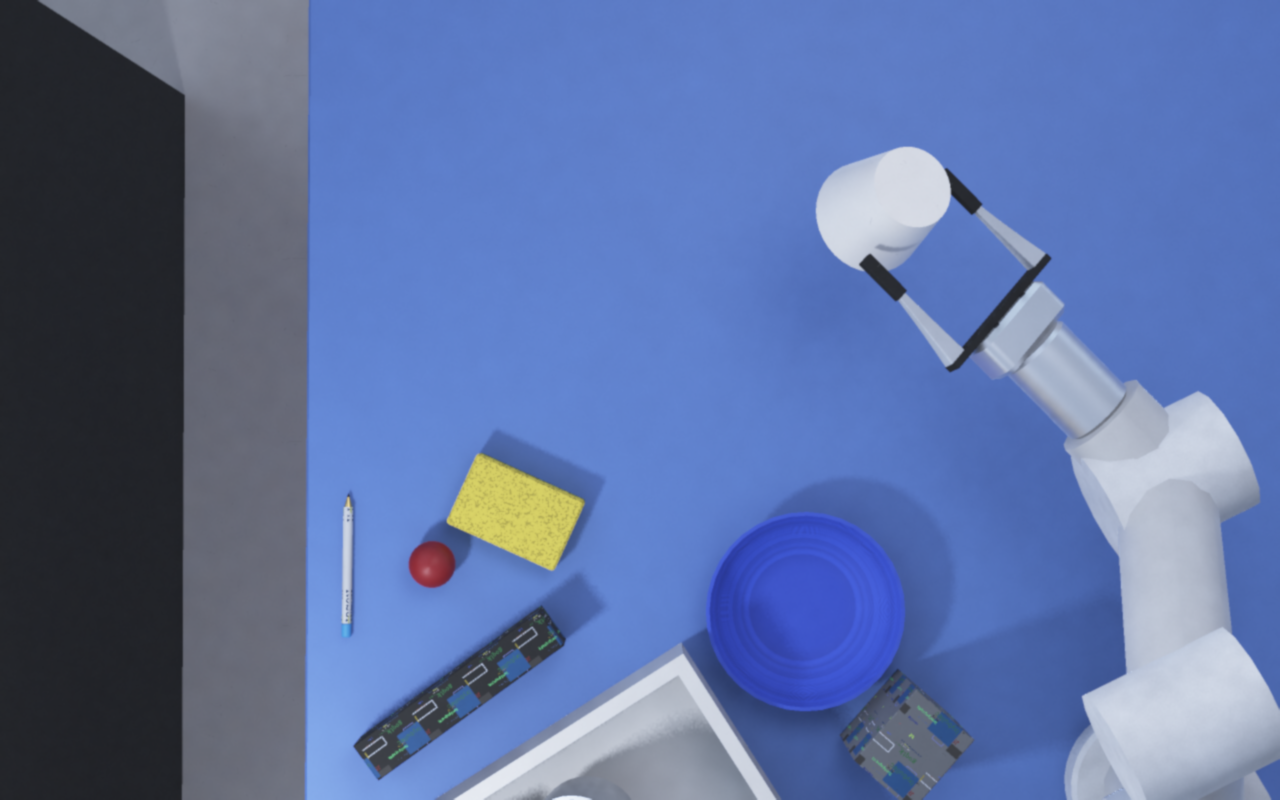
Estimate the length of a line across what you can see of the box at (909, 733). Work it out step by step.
True size ~ 7.8 cm
Opposite edges: (872, 776), (937, 703)
Apparent size = sqrt((937 - 872)**2 + (776 - 703)**2) = 98 px
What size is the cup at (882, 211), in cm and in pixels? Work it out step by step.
True size ~ 10.2 cm
Opposite edges: (821, 232), (949, 190)
Apparent size = sqrt((949 - 821)**2 + (232 - 190)**2) = 135 px
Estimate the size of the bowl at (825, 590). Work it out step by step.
True size ~ 16.7 cm
Opposite edges: (735, 681), (875, 541)
Apparent size = sqrt((875 - 735)**2 + (681 - 541)**2) = 198 px
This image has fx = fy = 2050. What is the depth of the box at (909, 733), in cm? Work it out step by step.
Depth = focal length * true size / apparent size = 2050 * 7.8 / 98 = 163.2 cm
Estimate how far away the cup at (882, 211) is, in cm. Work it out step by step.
Depth = focal length * true size / apparent size = 2050 * 10.2 / 135 = 154.9 cm
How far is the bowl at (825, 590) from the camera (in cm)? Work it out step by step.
Depth = focal length * true size / apparent size = 2050 * 16.7 / 198 = 172.9 cm
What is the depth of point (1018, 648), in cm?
176.3
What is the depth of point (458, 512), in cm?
173.6
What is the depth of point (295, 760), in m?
2.68
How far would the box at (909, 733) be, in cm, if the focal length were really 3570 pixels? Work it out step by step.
Depth = focal length * true size / apparent size = 3570 * 7.8 / 98 = 284.1 cm
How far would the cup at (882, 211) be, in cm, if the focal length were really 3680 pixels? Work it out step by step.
Depth = focal length * true size / apparent size = 3680 * 10.2 / 135 = 278.0 cm
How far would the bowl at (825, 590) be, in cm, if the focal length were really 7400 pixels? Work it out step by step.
Depth = focal length * true size / apparent size = 7400 * 16.7 / 198 = 624.1 cm
